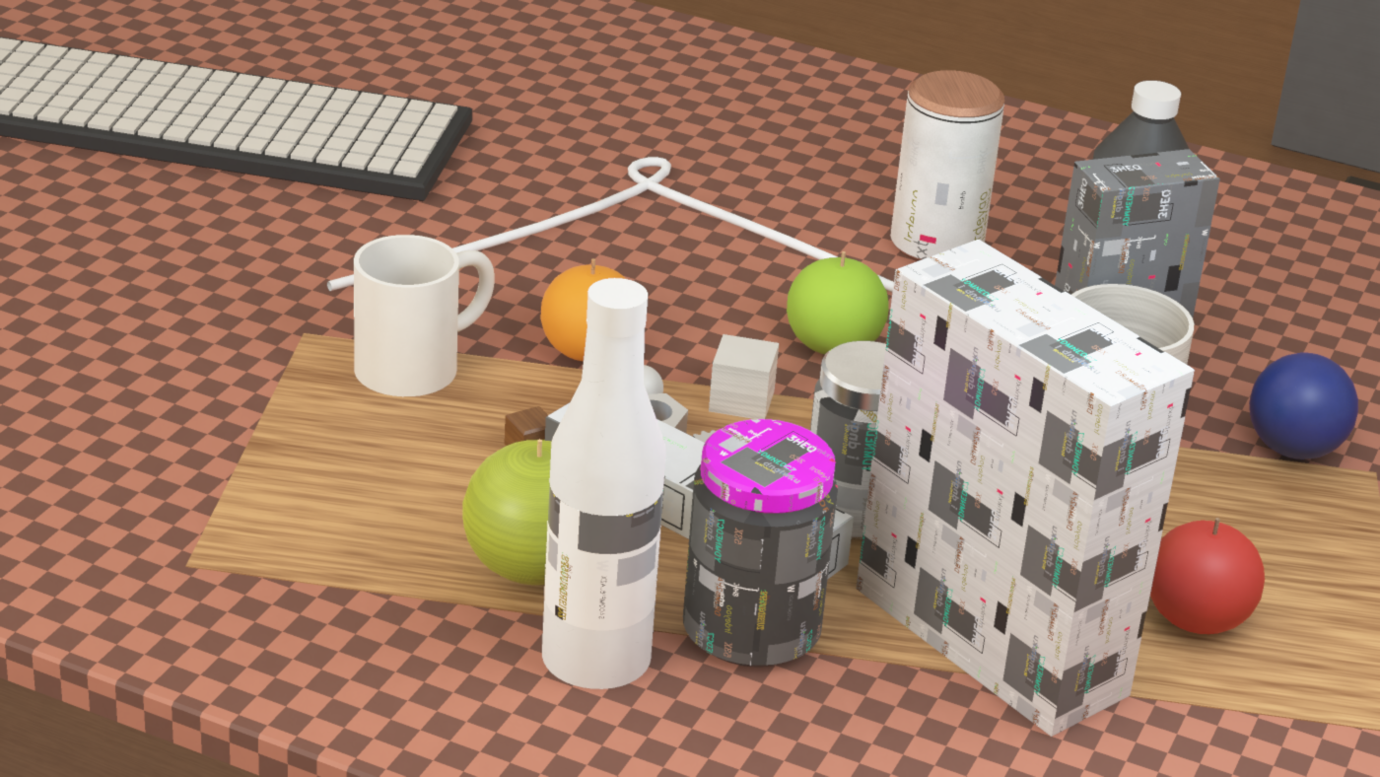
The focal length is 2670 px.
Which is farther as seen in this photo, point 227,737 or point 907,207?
point 907,207

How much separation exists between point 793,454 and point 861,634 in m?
0.129

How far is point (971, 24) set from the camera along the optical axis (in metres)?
4.486

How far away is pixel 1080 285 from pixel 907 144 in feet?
0.659

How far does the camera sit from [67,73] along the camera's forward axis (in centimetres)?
198.5

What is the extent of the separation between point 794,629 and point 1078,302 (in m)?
0.236

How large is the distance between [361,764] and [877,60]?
3084 mm

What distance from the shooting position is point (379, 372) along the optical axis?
167.0 centimetres

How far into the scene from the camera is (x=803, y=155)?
1.989 meters

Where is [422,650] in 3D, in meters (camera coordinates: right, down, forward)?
(-0.147, 0.143, 1.465)

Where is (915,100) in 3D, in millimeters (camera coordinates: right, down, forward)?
(153, -195, 1811)

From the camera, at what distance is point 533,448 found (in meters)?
1.501

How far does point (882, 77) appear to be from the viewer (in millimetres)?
2110

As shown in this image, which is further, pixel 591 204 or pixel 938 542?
pixel 591 204

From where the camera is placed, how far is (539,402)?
168.1 cm

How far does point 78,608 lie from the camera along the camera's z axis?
4.843 feet

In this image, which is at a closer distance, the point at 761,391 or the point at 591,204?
the point at 761,391
